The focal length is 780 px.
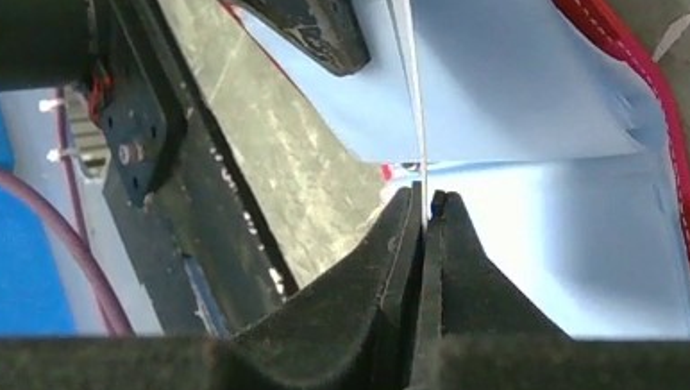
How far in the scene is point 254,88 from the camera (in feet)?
1.040

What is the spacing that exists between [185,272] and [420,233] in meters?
0.283

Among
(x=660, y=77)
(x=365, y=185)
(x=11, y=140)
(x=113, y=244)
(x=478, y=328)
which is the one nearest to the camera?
(x=478, y=328)

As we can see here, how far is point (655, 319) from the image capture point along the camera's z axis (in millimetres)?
170

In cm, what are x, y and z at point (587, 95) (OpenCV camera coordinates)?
(5.0, -2.0, 15.3)

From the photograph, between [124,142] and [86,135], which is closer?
[124,142]

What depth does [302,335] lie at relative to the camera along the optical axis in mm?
82

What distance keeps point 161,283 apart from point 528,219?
0.870ft

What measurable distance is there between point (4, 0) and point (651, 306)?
0.331 m

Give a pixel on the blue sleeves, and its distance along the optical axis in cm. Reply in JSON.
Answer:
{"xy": [528, 113], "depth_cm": 16.6}

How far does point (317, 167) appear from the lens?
0.944 ft

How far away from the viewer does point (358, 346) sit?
7.6 centimetres

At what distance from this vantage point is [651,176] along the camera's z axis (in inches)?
6.30

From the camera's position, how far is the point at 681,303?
163 millimetres

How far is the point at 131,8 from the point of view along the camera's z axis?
1.303 feet

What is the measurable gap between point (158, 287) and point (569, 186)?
0.287m

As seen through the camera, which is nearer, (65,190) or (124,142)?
(124,142)

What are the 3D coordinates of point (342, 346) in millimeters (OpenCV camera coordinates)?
(0, 15, 78)
